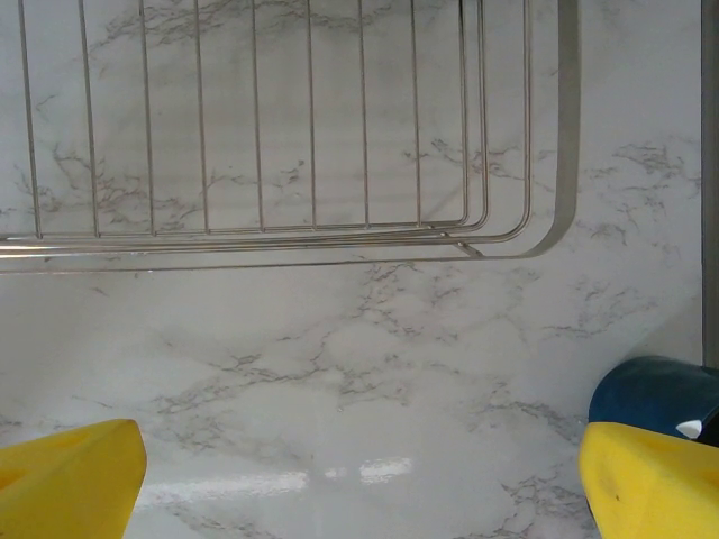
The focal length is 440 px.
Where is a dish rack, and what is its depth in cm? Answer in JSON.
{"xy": [263, 229], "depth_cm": 27.2}
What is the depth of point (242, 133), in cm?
26.9
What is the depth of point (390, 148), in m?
0.277
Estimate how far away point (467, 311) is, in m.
0.287
